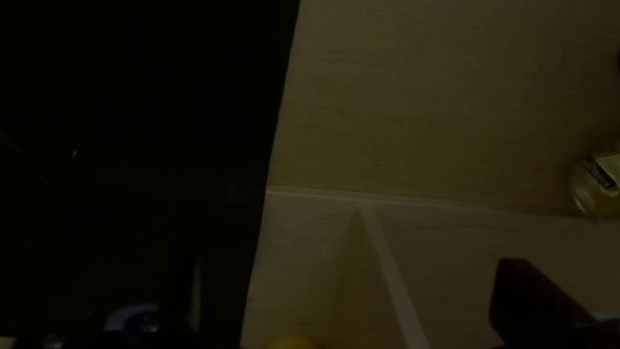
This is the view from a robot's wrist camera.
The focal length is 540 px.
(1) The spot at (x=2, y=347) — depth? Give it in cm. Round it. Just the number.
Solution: 61
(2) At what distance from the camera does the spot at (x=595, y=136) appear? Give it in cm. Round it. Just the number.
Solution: 57
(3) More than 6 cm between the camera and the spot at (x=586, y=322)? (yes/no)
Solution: yes
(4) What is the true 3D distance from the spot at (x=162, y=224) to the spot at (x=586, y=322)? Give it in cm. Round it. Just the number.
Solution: 49
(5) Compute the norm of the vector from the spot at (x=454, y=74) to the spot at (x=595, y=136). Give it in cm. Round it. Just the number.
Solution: 16
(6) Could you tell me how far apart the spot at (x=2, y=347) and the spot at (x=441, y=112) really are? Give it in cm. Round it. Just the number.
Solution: 57
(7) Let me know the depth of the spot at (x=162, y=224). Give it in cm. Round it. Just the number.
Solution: 56
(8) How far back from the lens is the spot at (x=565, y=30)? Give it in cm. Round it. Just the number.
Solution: 53
